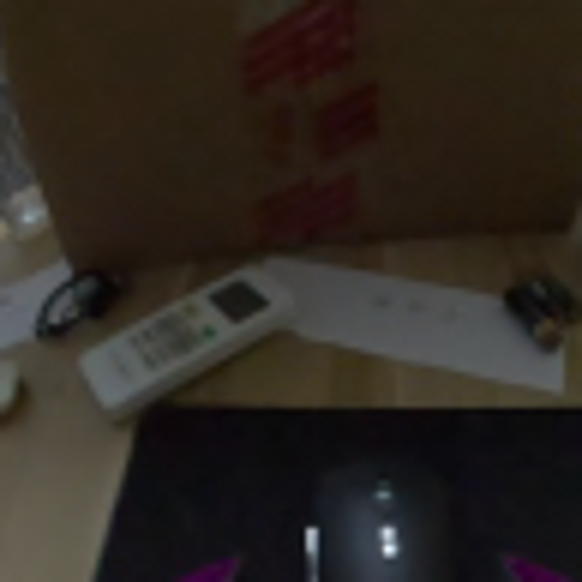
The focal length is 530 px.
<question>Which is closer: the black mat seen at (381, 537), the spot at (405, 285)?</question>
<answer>the black mat seen at (381, 537)</answer>
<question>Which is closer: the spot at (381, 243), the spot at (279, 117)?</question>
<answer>the spot at (279, 117)</answer>
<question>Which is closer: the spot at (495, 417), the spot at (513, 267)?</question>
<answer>the spot at (495, 417)</answer>
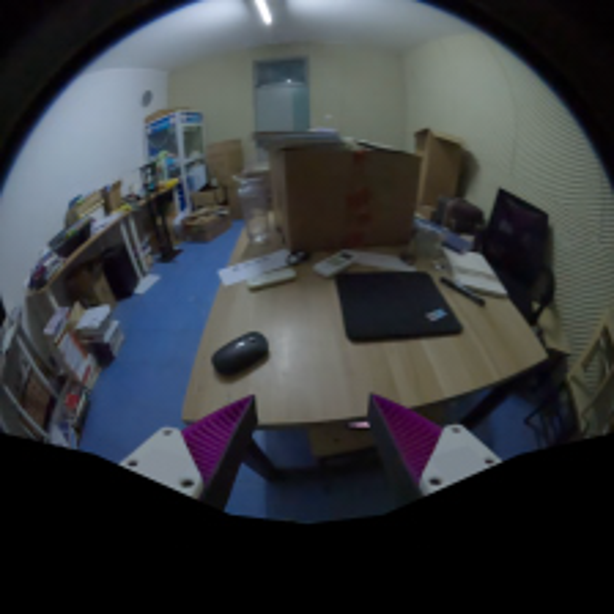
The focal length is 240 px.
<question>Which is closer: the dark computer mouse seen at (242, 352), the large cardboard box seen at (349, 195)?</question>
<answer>the dark computer mouse</answer>
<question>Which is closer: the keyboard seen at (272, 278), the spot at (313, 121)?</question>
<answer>the keyboard seen at (272, 278)</answer>
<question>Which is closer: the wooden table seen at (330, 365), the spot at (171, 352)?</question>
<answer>the wooden table seen at (330, 365)</answer>
